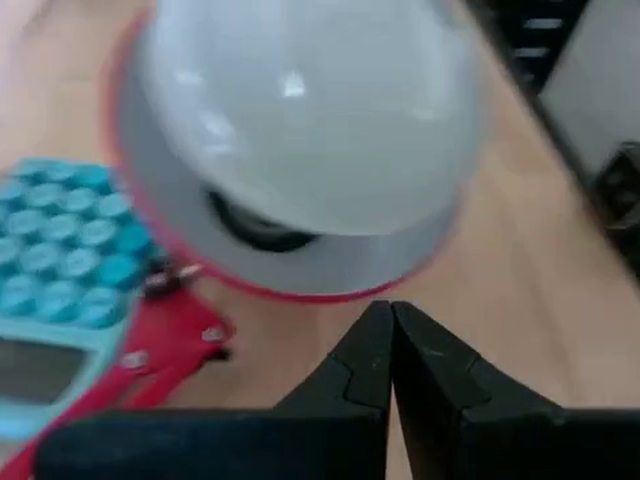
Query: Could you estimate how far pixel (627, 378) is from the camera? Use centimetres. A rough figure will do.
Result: 22 centimetres.
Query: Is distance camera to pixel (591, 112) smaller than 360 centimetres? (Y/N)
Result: Y.
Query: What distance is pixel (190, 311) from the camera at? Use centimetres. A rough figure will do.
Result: 20 centimetres.
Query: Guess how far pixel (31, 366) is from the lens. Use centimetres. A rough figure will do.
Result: 20 centimetres.
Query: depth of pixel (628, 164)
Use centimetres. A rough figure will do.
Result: 26 centimetres.
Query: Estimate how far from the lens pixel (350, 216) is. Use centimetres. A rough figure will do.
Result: 12 centimetres.
